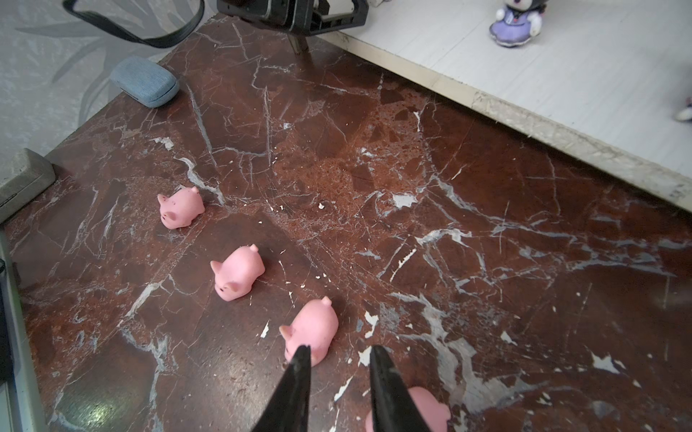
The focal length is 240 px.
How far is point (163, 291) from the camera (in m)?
0.241
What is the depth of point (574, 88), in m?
0.152
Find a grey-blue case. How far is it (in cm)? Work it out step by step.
Pixel: (145, 79)
Opposite edges: (134, 98), (156, 63)
Apparent span = √((156 - 134)² + (98 - 63)²) = 41 px
True span ≈ 6.3 cm
Depth = focal length · true span / apparent span = 240 · 6.3 / 41 = 36.9 cm
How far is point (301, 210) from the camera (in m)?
0.243
